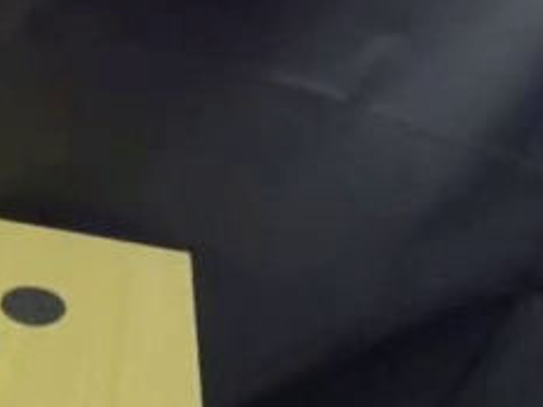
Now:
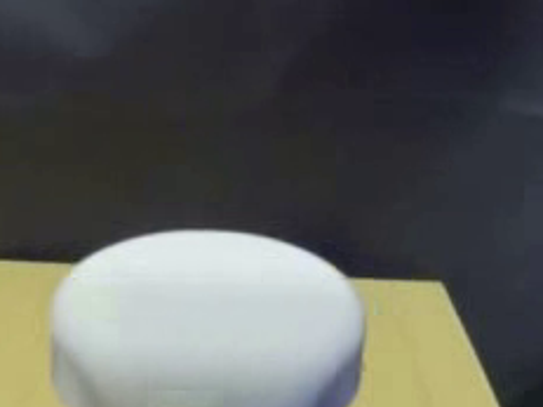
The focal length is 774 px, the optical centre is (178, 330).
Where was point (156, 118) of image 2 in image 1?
out of view
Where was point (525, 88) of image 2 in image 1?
[293, 57]
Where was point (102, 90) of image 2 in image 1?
out of view
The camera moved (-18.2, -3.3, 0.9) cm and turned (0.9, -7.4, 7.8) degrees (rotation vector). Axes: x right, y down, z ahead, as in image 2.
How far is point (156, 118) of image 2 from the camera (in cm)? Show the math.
In image 1: out of view, so can't triangulate
Depth ≈ 70.2 cm
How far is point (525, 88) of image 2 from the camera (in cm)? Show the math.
In image 1: (293, 57)
Lens distortion: too large to triangulate
Depth ≈ 67.2 cm
